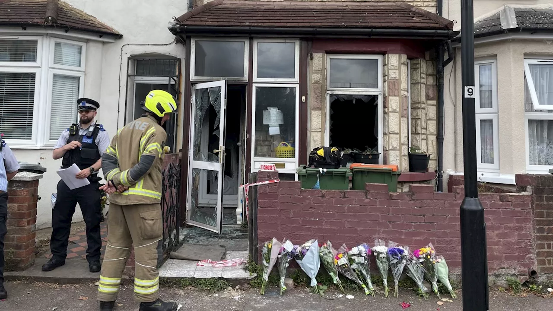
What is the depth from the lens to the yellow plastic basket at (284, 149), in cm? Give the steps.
Edge pixels: (274, 149), (295, 149)
Real size parallel to the image plane ≈ 36.2 cm
Size in the image = 295 − 274 = 21 px
Focal length ≈ 320 px
Depth = focal length × real size / size in the image = 320 × 36.2 / 21 = 551.6 cm
